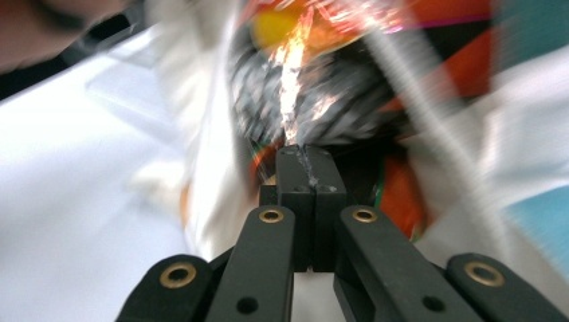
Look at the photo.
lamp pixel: can't see any lamp
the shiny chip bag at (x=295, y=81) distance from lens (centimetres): 13
